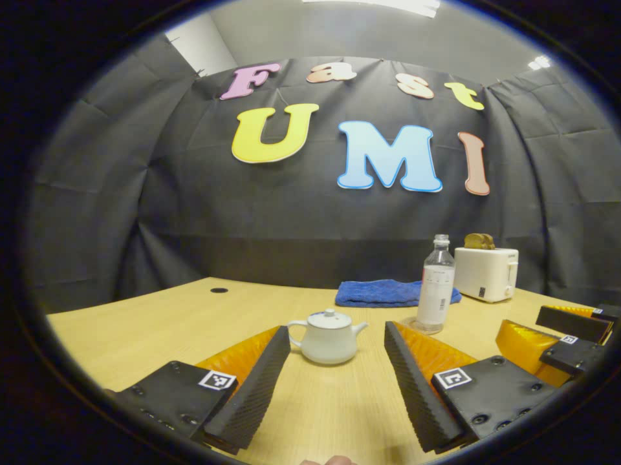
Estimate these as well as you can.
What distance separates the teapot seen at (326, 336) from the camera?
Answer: 10.1 inches
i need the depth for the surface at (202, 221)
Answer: 30.3 inches
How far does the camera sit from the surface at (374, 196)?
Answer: 26.9 inches
